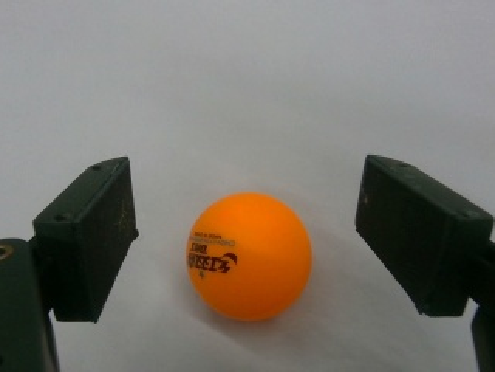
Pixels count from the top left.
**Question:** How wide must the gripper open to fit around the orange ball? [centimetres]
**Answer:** about 4 centimeters

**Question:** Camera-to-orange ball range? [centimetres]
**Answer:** about 9 centimeters

